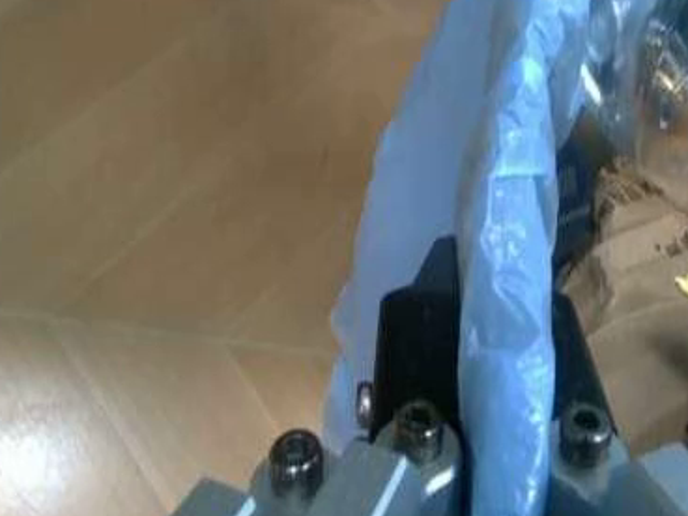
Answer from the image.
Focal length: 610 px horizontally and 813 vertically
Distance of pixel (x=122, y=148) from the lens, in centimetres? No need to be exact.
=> Close to 82 centimetres.
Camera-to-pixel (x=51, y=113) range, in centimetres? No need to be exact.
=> It's 81 centimetres away.
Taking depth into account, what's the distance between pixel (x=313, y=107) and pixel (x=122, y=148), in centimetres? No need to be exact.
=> Around 26 centimetres, point to point.
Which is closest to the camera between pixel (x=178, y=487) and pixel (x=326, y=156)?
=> It looks like pixel (x=178, y=487) is nearer.
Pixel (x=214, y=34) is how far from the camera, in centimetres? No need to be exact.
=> 88 centimetres from the camera.
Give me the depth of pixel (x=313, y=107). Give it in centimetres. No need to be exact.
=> Depth: 89 centimetres.
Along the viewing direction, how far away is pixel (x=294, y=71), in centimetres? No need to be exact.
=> About 89 centimetres from the camera.
